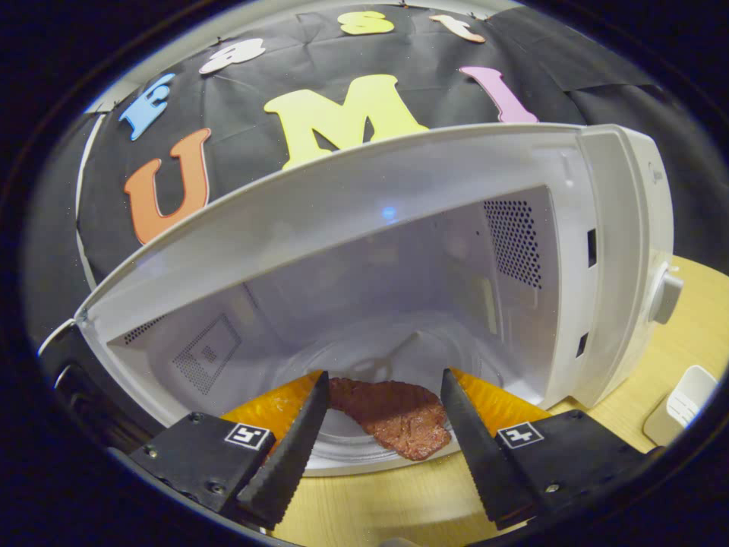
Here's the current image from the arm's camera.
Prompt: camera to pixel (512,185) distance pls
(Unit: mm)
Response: 81

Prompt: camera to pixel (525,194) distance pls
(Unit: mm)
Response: 105

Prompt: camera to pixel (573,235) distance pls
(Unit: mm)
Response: 93

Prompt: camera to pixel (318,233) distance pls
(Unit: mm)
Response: 84

